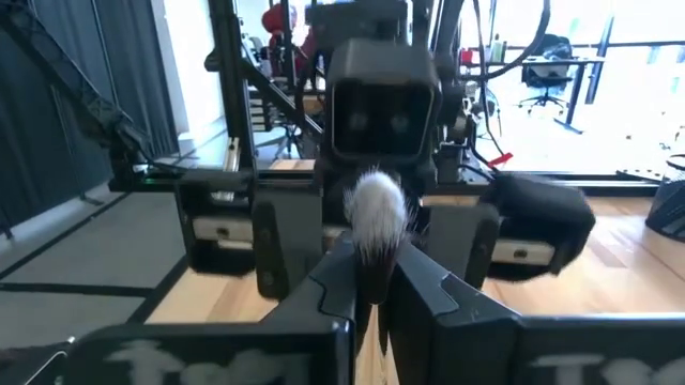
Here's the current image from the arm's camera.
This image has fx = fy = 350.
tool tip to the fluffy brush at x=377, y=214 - 3.9cm
